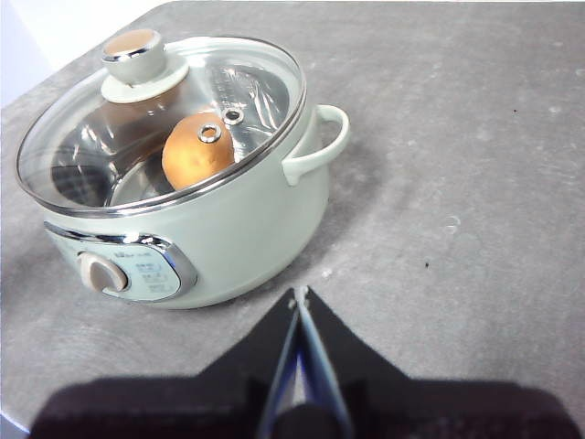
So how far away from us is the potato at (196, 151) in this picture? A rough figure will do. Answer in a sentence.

It's 35 cm away.

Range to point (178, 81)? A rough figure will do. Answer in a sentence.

It's 31 cm away.

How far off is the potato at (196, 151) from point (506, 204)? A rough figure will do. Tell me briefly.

Close to 28 cm.

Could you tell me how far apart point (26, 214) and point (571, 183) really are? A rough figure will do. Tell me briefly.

Around 60 cm, point to point.

